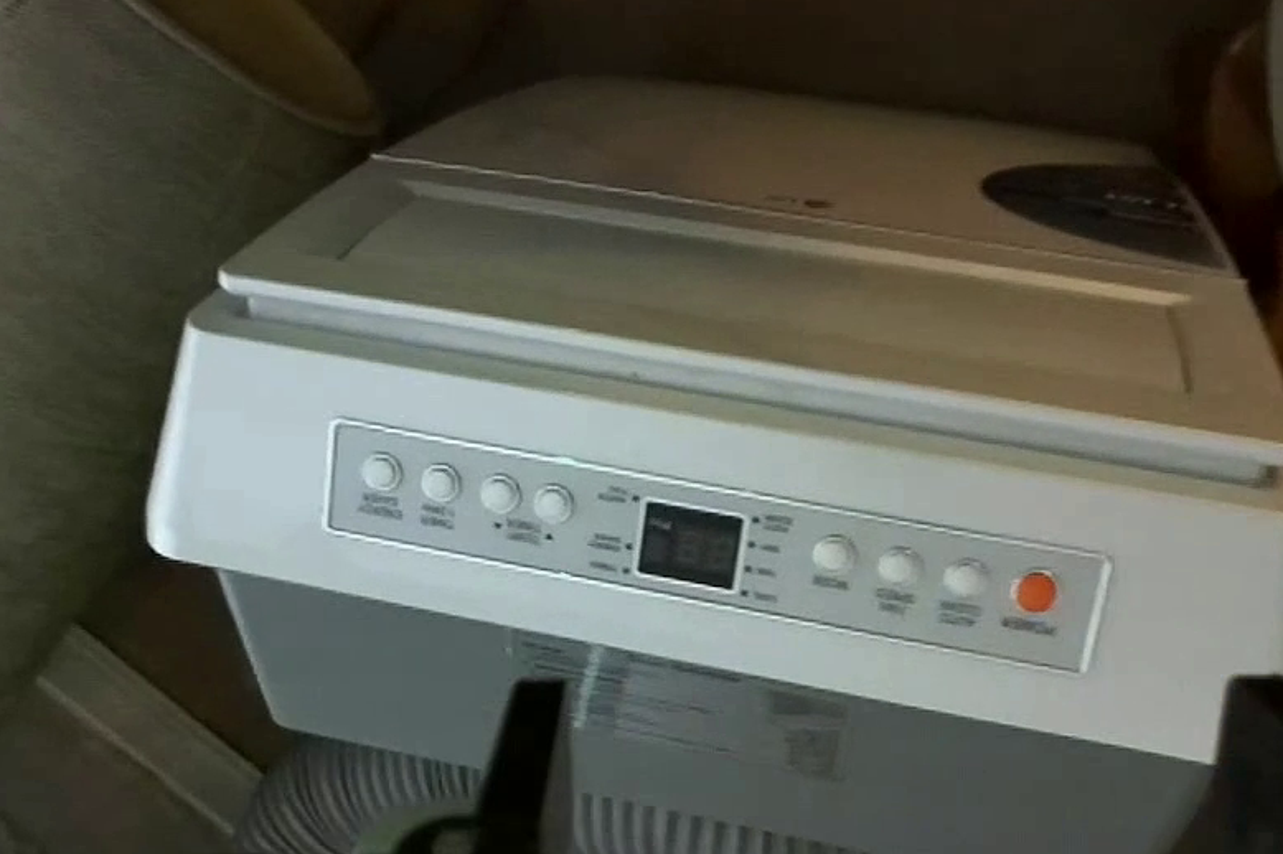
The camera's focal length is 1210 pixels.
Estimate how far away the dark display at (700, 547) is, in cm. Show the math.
True size: about 3.9 cm
Endpoints: (641, 536), (737, 555)
Size in the image = sqrt((737 - 641)^2 + (555 - 536)^2) = 98 px
Depth = focal length * true size / size in the image = 1210 * 3.9 / 98 = 48.2 cm
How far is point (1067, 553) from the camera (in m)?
0.45
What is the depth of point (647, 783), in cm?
58.6
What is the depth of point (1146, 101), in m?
1.04
